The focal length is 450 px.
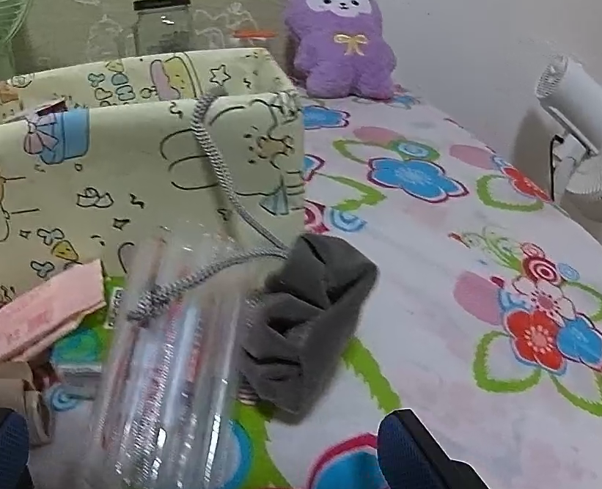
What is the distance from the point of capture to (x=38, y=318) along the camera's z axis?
153mm

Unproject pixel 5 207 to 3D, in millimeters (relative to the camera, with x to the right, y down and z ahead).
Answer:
(-125, -19, 163)

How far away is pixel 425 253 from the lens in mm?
259

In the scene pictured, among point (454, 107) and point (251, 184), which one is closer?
point (251, 184)

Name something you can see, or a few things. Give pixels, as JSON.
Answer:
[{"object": "clear ribbed plastic bag", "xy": [166, 373]}]

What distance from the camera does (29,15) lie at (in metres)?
0.552

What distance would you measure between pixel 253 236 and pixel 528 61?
788mm

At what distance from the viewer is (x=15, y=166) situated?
0.505 feet

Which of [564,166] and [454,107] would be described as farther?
[454,107]

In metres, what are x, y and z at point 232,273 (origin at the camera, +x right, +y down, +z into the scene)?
(-0.024, 0.010, 0.157)

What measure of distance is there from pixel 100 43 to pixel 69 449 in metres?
0.649

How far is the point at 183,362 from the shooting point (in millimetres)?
134

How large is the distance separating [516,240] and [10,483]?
11.78 inches

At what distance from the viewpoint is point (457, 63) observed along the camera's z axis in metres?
0.718

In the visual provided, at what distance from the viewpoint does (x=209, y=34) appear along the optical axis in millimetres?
633

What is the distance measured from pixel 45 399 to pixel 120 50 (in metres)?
0.616

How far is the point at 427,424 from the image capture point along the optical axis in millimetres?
159

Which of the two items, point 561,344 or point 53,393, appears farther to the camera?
point 561,344
